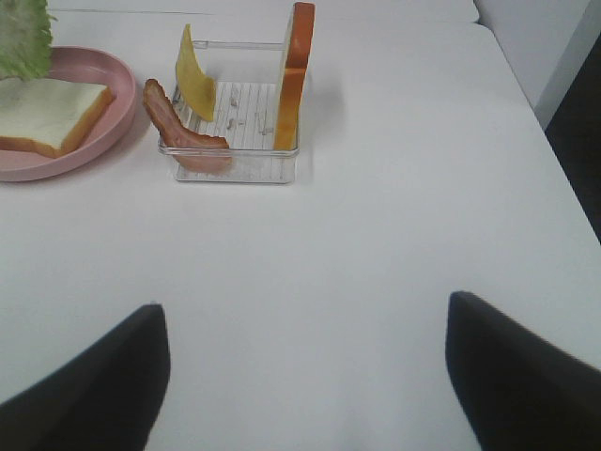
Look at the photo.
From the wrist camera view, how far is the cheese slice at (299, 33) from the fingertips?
35.4 cm
